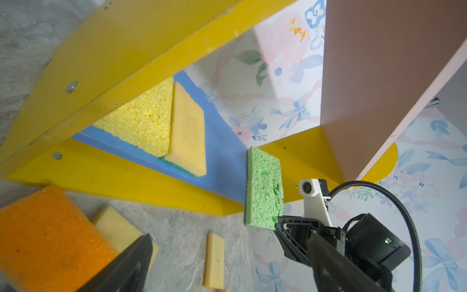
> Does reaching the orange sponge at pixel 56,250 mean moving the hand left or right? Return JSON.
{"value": "left"}
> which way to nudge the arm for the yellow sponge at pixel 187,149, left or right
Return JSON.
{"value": "left"}
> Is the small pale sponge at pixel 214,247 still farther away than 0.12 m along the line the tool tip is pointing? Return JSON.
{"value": true}
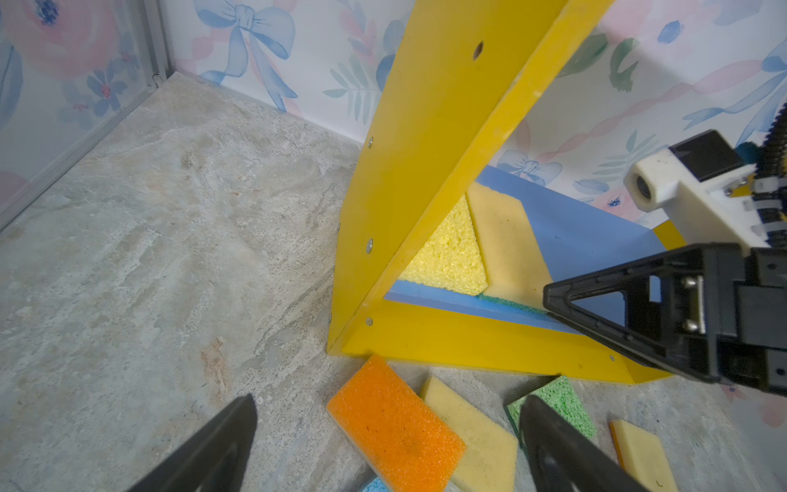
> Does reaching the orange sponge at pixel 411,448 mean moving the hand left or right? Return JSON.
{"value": "right"}
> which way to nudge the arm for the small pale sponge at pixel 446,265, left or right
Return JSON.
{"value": "right"}
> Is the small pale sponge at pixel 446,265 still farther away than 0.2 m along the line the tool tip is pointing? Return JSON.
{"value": false}
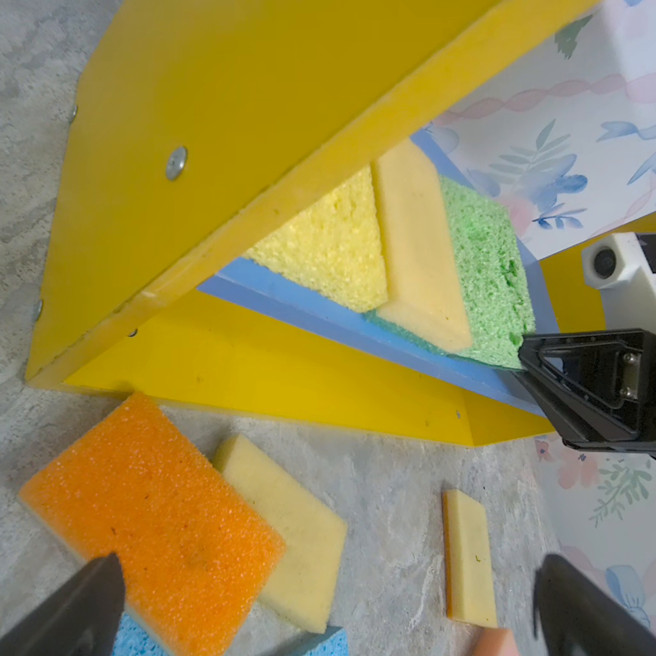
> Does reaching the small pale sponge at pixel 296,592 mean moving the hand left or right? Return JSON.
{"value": "left"}
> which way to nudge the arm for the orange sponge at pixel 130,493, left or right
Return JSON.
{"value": "left"}
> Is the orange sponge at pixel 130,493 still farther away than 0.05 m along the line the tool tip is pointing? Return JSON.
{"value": true}
